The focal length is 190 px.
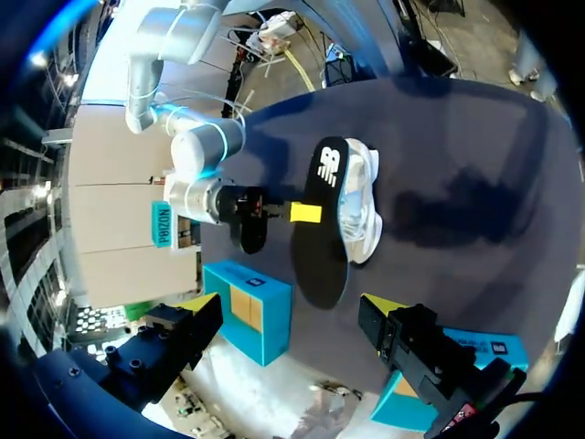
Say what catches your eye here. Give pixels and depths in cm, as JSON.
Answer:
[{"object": "insole", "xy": [323, 229], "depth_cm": 25.9}]

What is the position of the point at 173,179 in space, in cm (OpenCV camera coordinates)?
(-108.5, -40.9, 151.1)

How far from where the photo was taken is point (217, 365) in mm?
3056

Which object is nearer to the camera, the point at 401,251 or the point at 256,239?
the point at 256,239

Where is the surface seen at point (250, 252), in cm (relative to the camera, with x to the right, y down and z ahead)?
(-6.8, 4.9, 32.2)

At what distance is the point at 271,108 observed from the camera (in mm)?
635

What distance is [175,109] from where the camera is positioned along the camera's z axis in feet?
1.354

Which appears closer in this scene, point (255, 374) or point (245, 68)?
point (245, 68)

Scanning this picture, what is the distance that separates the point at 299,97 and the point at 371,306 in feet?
2.182

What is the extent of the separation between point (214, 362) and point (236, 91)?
489.6 cm

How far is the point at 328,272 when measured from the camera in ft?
0.864

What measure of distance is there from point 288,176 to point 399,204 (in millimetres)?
350

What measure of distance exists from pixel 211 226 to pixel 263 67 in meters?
2.001

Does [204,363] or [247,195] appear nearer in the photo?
[247,195]

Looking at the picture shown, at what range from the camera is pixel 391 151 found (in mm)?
402

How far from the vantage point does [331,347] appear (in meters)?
0.531

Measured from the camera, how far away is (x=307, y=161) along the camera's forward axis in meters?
0.557

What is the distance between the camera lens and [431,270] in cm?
35.7
